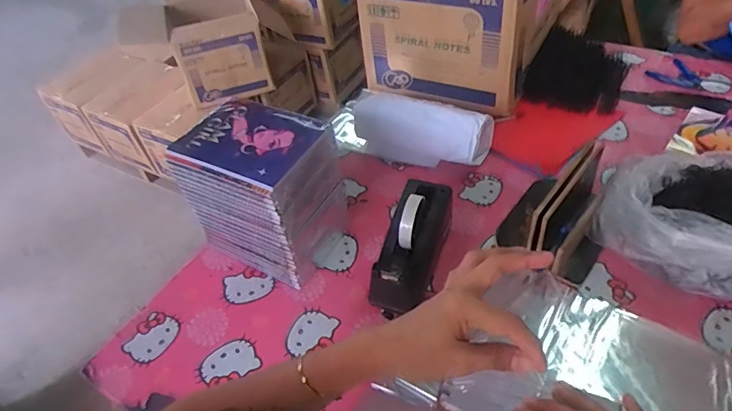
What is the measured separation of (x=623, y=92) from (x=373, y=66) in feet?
1.835

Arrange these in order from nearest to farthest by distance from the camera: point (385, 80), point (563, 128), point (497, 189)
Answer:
point (497, 189) < point (563, 128) < point (385, 80)

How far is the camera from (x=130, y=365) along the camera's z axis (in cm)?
73.3

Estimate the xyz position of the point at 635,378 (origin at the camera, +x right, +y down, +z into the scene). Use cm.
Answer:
(36.1, 23.2, 64.6)

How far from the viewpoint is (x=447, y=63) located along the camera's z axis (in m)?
1.034

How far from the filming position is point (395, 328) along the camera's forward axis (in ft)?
1.287

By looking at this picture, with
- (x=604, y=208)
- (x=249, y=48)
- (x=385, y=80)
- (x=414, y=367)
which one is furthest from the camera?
(x=249, y=48)

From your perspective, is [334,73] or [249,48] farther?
[334,73]

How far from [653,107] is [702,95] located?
11.9 centimetres

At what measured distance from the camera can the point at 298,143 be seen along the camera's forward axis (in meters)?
0.678

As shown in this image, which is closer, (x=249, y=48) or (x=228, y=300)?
(x=228, y=300)

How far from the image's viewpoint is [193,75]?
2108mm

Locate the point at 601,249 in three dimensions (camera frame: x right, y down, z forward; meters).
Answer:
(0.372, 0.069, 0.764)

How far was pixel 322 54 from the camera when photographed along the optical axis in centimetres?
252.3

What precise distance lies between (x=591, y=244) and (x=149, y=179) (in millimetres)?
2387

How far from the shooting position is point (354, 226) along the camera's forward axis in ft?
2.867

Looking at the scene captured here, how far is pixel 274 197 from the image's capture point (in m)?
0.631

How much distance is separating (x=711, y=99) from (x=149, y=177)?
2.450m

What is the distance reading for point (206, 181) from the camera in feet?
2.262

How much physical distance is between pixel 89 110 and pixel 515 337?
2640mm

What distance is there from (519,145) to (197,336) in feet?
2.311

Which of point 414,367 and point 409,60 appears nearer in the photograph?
point 414,367

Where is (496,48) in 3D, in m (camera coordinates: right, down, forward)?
(0.259, -0.311, 0.958)
